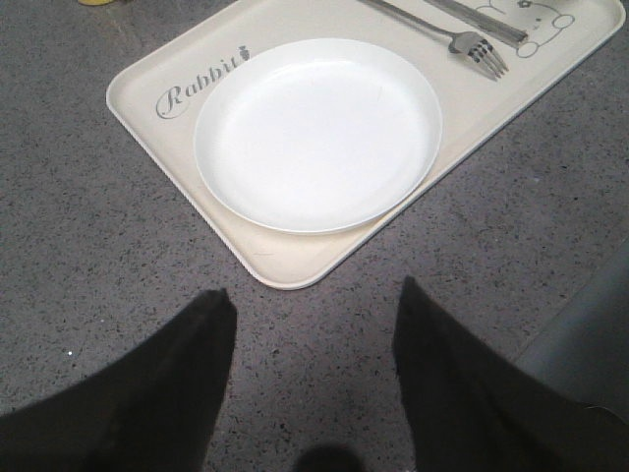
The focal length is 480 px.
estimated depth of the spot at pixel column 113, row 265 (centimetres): 33.9
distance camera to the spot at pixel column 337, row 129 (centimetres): 37.4
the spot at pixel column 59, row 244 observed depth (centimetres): 35.4
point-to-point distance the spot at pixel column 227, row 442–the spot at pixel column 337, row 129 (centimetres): 22.9
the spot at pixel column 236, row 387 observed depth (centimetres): 28.6
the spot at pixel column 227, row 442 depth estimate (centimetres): 27.2
